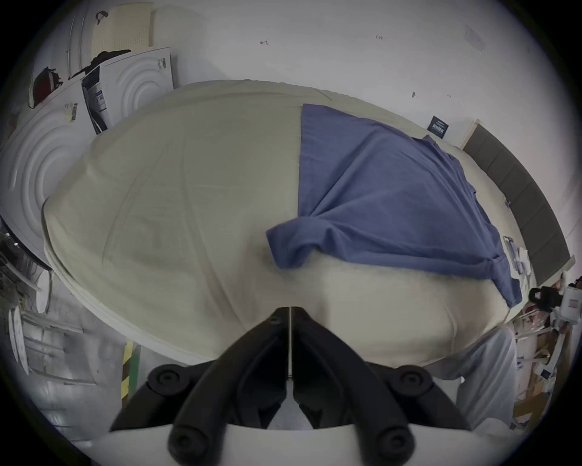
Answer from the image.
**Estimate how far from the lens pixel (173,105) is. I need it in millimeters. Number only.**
404

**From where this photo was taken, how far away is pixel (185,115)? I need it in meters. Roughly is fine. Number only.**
0.34

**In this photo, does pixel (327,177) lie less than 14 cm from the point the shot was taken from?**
No.

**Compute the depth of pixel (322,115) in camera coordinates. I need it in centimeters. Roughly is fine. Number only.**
39

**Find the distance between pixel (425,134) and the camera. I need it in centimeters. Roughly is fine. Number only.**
61

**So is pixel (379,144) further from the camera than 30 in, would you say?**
No.

